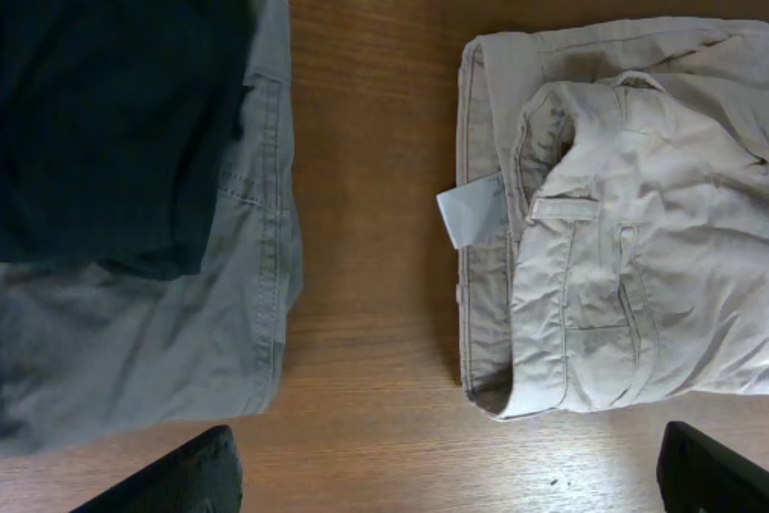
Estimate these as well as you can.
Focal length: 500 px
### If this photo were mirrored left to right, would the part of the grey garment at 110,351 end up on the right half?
Yes.

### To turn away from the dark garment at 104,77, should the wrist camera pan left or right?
Right.

